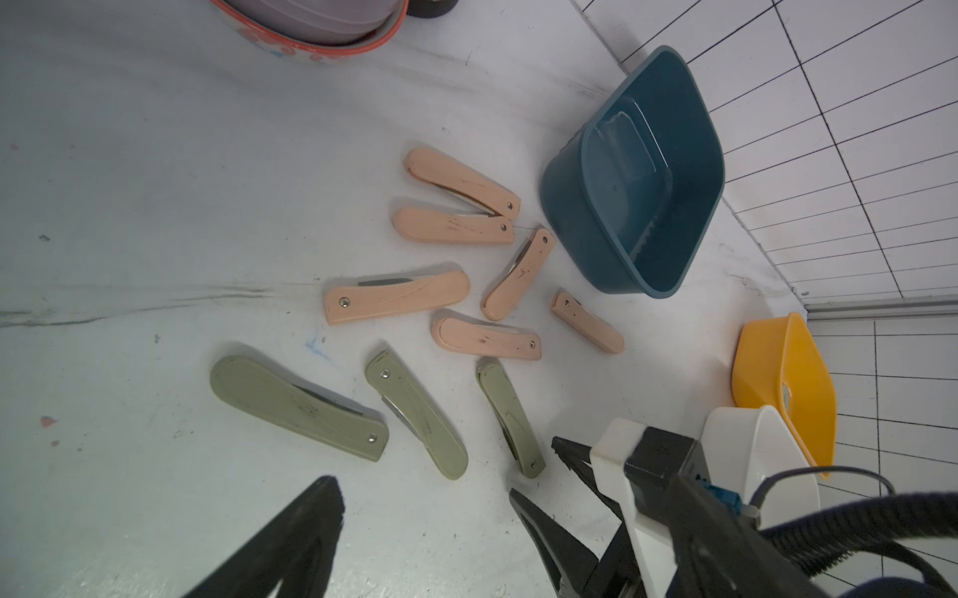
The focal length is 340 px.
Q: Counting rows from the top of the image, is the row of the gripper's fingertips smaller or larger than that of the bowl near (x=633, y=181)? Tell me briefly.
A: The row number is larger for the gripper's fingertips.
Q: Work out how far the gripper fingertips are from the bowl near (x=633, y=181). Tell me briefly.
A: Approximately 38.8 cm.
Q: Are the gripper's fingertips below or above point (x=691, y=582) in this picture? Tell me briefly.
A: In the picture, the gripper's fingertips are above point (x=691, y=582).
